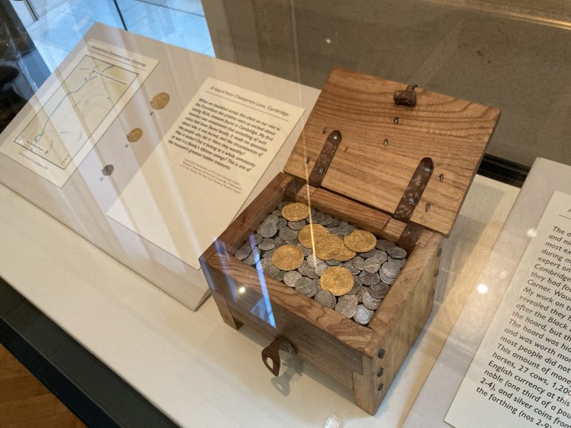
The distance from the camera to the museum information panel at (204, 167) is 37 inches.
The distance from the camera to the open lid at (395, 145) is 30 inches.
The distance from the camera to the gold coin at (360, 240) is 30 inches.
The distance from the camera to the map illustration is 43 inches.
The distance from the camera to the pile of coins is 29 inches.
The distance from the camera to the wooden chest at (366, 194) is 30 inches.
